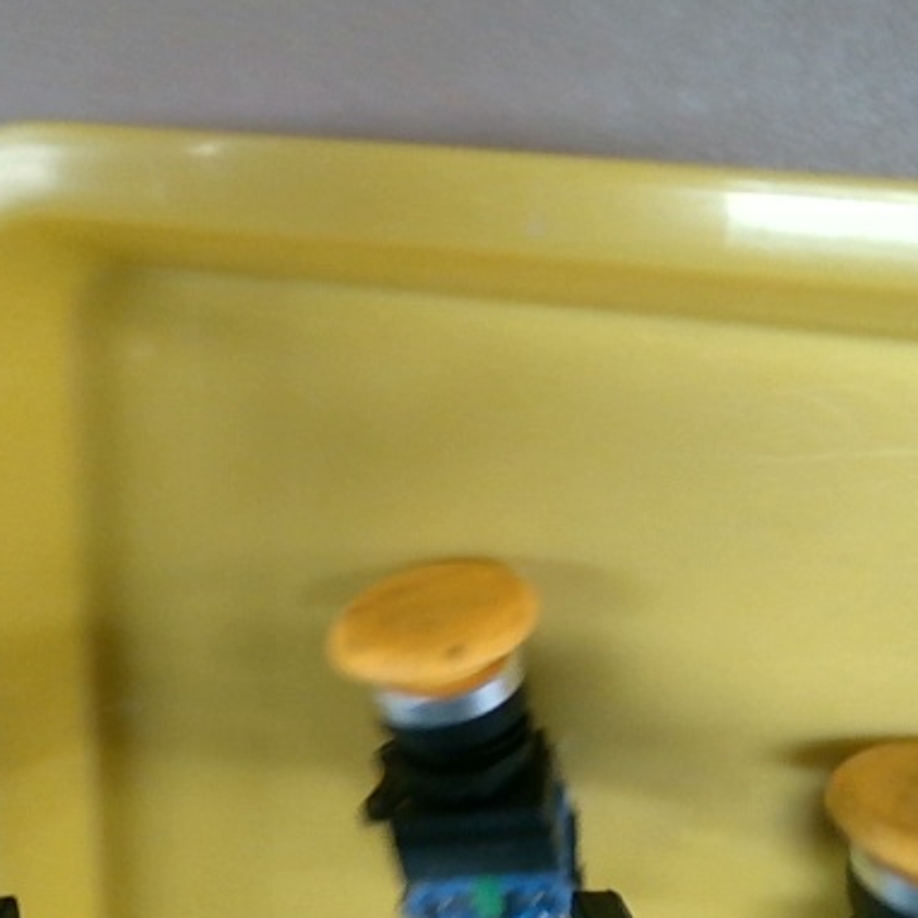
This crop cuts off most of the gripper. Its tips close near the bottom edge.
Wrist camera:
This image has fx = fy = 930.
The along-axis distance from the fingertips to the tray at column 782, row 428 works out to 1.4 cm.
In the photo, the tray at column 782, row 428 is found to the right of the gripper.
